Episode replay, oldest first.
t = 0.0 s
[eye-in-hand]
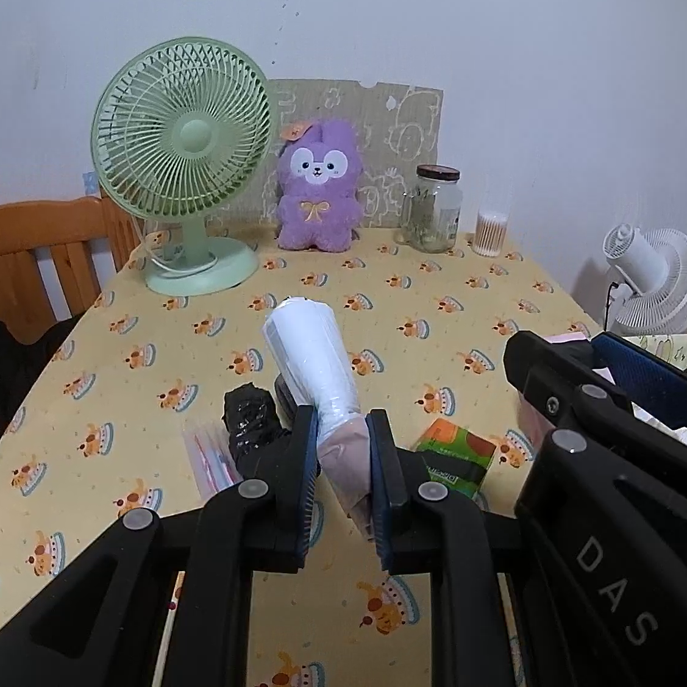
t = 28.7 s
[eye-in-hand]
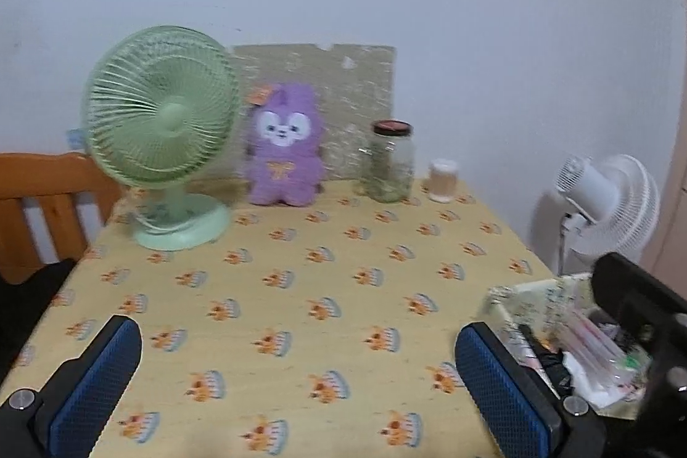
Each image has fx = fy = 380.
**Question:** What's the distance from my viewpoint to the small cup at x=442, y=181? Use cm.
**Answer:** 68.3 cm

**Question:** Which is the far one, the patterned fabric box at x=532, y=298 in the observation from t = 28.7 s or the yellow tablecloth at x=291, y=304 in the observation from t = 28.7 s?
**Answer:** the yellow tablecloth

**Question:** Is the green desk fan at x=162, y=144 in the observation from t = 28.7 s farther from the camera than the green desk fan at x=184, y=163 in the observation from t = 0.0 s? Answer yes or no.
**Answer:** yes

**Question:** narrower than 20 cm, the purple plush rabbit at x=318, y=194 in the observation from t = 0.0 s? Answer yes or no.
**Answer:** yes

